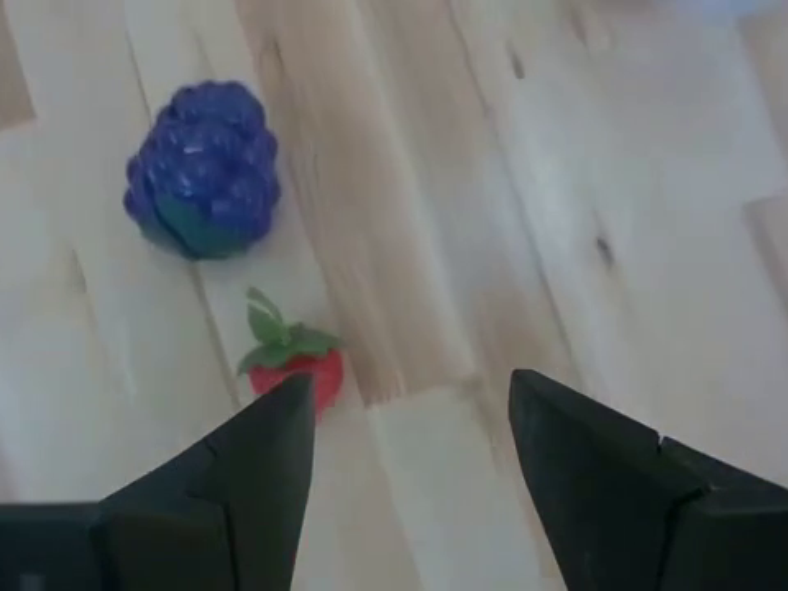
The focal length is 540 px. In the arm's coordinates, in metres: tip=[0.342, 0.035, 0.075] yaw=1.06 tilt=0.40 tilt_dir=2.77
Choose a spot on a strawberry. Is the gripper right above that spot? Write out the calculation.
Strawberry: pixel (297, 350)
Spot straight below the gripper: (405, 357)
Error right in the image ≈ -0.034 m
Error up in the image ≈ 0.004 m
Image right, in the arm's axes = (cos(yaw), sin(yaw)) = (cos(1.06), sin(1.06)) = (0.489, 0.872)
Image up, in the arm's axes = (-sin(yaw), cos(yaw)) = (-0.872, 0.489)
Move = error right · image right + error up · image up = -0.034 · (0.489, 0.872) + 0.004 · (-0.872, 0.489) = (-0.020, -0.028) m
New position = tip + move = (0.342, 0.035) + (-0.020, -0.028) = (0.322, 0.007) m
Distance to move = √((-0.020)² + (-0.028)²) = 0.034 m
Lined up (within 0.02 m)? 0.034 ≥ 0.02, so no
